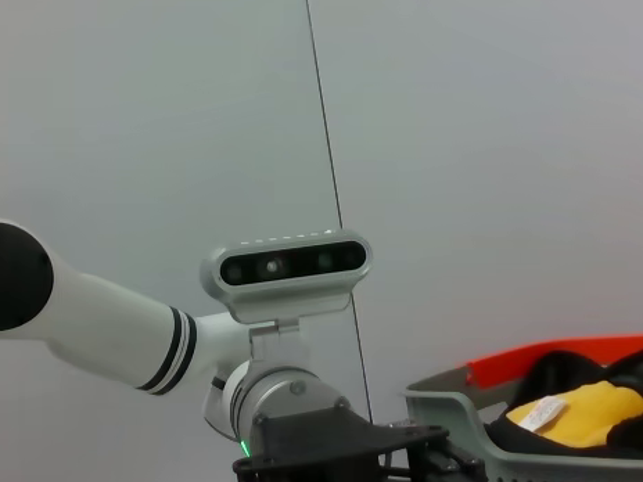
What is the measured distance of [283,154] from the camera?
768mm

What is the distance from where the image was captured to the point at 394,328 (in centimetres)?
77.9

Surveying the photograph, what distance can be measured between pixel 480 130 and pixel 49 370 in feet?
1.47

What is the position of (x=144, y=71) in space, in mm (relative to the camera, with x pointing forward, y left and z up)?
(751, 160, 154)

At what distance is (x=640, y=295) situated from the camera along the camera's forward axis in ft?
2.63

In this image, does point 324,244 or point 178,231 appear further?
point 178,231

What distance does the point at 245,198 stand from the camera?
0.76 m

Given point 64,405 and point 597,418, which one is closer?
point 597,418

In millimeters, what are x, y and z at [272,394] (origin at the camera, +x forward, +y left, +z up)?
(441, 26, -80)

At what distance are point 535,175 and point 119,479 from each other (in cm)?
47.1

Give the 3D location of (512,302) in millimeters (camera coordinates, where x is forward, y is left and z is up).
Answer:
(791, -176, -57)

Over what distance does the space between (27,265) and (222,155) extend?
34.6cm

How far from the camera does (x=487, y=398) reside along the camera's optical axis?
66.9 cm

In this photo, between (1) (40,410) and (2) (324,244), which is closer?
(2) (324,244)

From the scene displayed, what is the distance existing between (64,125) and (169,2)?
146 millimetres

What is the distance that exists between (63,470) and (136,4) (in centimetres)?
42.0

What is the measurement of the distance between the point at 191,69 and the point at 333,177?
0.16 m

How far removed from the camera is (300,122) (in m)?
0.77

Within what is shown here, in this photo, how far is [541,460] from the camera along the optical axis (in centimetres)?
49.3

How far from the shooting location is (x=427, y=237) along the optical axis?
0.78 metres

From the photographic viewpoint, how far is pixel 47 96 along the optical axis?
74.0 centimetres
